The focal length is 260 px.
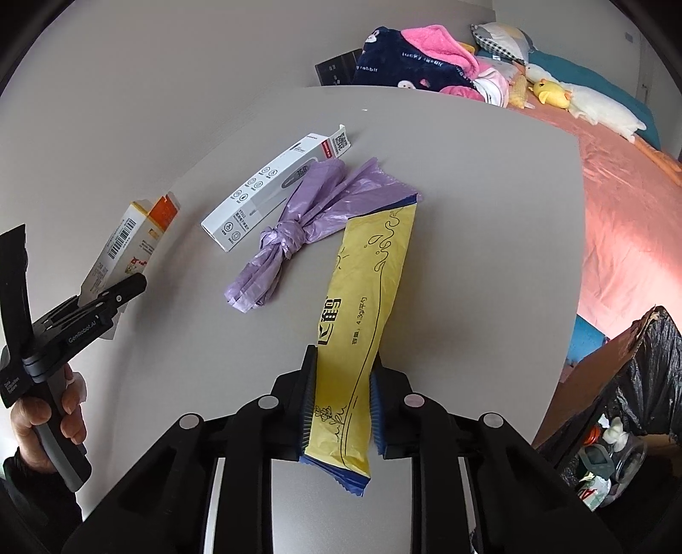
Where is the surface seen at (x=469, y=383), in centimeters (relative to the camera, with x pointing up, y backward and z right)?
(-5.1, -12.1, 6.8)

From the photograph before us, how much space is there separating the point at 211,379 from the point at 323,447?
0.345ft

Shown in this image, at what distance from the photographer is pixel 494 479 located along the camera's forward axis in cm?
4.3

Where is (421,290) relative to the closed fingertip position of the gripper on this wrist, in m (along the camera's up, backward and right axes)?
(0.034, -0.025, 0.047)

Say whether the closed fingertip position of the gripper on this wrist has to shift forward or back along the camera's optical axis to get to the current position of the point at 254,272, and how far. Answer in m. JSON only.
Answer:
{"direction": "forward", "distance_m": 0.037}

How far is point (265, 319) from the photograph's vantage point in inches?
6.65

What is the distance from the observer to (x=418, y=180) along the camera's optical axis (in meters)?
0.201

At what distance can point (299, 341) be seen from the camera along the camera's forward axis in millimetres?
156

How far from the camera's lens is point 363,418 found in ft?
0.303

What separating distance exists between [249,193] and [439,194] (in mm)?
156

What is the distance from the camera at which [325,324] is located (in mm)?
117

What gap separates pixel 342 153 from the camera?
244 mm

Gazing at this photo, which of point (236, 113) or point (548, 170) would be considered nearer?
point (548, 170)

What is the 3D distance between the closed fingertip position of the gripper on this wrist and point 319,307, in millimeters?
45

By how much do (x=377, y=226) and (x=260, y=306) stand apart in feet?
0.311

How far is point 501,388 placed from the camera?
114 mm

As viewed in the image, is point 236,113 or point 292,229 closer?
point 292,229

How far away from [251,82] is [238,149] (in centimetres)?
15.9

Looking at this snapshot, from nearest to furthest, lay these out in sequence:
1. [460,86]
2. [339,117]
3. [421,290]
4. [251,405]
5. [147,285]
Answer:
[251,405] → [421,290] → [147,285] → [339,117] → [460,86]

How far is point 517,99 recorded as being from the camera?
712 mm

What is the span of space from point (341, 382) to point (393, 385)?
23 millimetres

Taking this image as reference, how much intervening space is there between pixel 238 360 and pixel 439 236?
0.160 meters

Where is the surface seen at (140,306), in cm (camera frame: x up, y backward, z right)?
(-2.0, -21.2, -20.8)

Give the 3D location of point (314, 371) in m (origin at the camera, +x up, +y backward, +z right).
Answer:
(-0.034, -0.101, -0.011)

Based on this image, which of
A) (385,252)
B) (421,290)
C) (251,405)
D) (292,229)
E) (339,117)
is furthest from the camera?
(339,117)

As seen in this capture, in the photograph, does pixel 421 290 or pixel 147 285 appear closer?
pixel 421 290

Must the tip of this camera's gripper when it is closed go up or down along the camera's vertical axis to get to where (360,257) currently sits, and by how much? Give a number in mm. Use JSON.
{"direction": "up", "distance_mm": 52}
